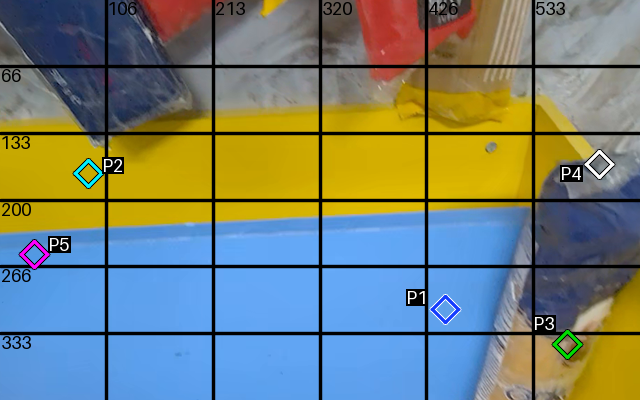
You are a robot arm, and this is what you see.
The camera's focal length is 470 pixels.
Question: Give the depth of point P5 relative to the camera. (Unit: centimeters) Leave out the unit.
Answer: 26.5

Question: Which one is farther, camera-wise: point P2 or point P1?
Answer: point P2

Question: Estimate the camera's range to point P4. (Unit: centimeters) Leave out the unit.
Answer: 21.8

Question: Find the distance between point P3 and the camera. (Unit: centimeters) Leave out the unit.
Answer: 25.7

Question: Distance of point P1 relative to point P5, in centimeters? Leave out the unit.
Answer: 23.9

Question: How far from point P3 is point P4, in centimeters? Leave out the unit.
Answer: 10.0

